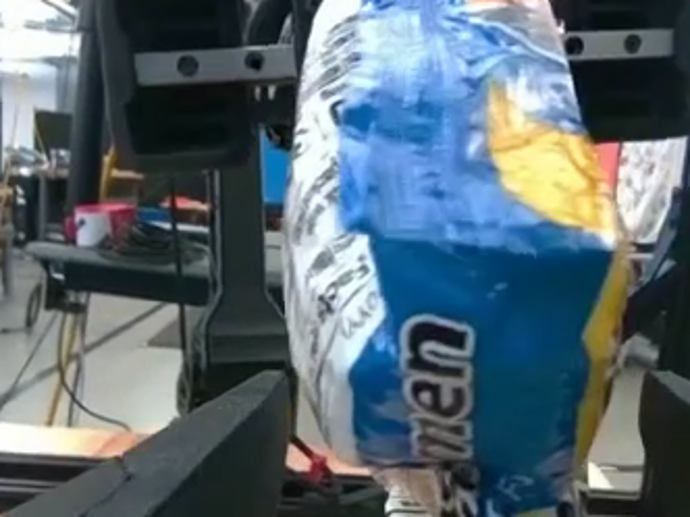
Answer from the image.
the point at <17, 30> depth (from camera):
183.8 in
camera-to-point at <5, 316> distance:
174.5 in
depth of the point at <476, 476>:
3.2 in
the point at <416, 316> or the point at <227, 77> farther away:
the point at <227, 77>
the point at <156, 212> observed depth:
40.2 in
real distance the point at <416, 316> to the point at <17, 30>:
208.2 in
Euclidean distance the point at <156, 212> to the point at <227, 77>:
33.3 in
